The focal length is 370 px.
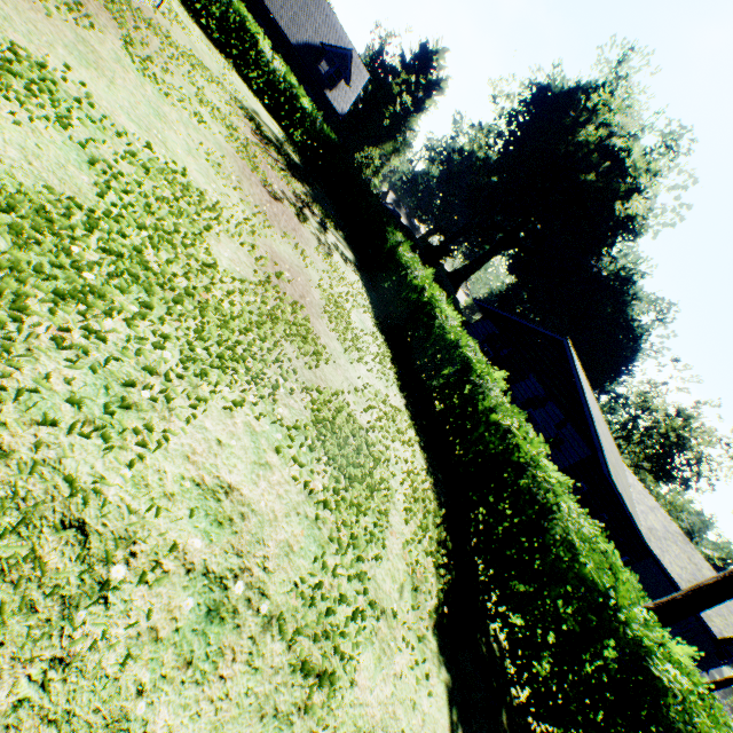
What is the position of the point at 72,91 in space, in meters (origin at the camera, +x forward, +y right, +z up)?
(5.48, -4.39, 4.12)

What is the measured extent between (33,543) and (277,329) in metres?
4.24

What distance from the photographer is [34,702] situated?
214cm

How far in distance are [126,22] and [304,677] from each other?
562 inches

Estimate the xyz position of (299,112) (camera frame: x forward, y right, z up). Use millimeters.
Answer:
(23391, -4276, 16191)

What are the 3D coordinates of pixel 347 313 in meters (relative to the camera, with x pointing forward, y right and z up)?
(10.34, -0.53, 1.50)

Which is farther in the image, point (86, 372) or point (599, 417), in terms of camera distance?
point (599, 417)

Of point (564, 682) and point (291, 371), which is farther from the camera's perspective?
point (564, 682)

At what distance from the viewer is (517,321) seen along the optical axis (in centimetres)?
1992

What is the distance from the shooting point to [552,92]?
38.7 metres

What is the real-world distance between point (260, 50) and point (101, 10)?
1633 cm

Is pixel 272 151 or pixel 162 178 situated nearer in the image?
pixel 162 178

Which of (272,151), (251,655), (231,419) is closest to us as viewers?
(251,655)

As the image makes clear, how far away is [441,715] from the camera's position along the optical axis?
5.34 meters

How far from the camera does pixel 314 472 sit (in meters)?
4.70

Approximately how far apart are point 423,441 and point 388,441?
7.49 feet

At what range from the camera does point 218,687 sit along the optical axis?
2.94m

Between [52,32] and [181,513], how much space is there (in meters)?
8.17

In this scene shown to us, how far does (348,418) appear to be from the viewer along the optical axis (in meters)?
6.41

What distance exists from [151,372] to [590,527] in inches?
373

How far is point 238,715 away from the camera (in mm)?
3025

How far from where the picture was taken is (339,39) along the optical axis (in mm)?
31844

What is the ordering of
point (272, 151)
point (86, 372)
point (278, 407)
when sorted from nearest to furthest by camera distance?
point (86, 372)
point (278, 407)
point (272, 151)
